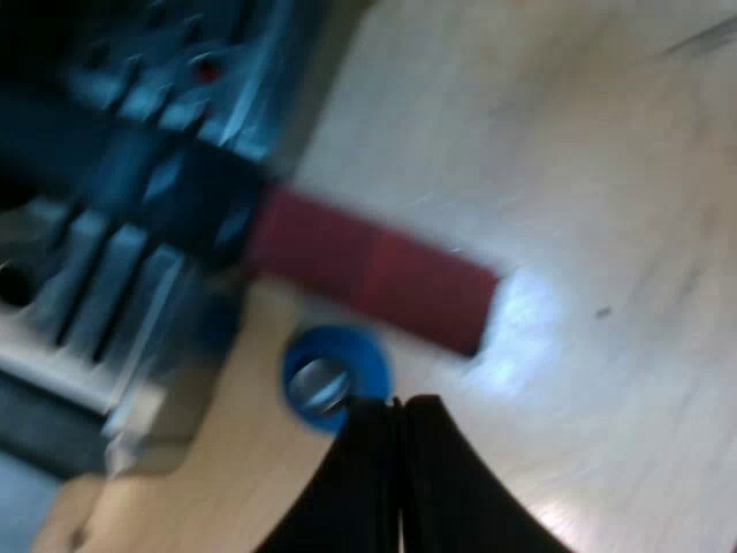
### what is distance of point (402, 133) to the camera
It's roughly 32.9 centimetres from the lens.

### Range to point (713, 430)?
Approximately 31.3 centimetres.

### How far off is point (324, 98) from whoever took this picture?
The depth is 32.2 centimetres.

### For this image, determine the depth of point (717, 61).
Looks like 32.5 centimetres.

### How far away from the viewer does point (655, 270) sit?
31.9 centimetres.

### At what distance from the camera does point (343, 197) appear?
32.8 centimetres from the camera.

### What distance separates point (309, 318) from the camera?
Close to 32.5 centimetres.

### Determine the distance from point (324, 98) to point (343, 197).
Best guess: 4.6 centimetres.

